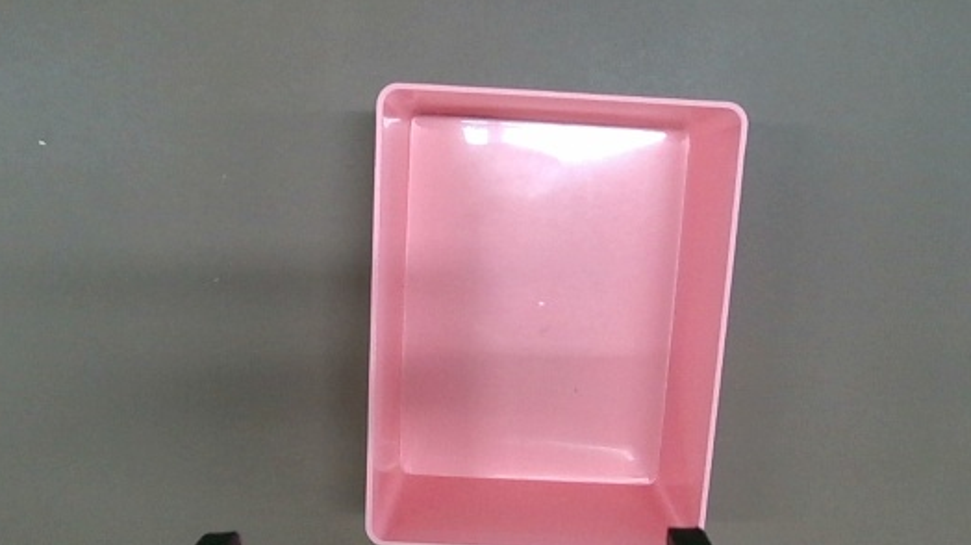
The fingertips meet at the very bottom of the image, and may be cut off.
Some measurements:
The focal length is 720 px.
Q: What distance is the glossy pink bin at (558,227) from the camera at (meters)? Tell me briefly.
A: Depth: 0.572 metres.
Q: Does reaching the glossy pink bin mean moving the hand left or right? Tell me briefly.
A: Right, that's it.
Q: How far is the glossy pink bin displaced vertically from the end effector's aim, in the end effector frame (meters)? Tell me briefly.
A: The glossy pink bin is 0.055 metres up.
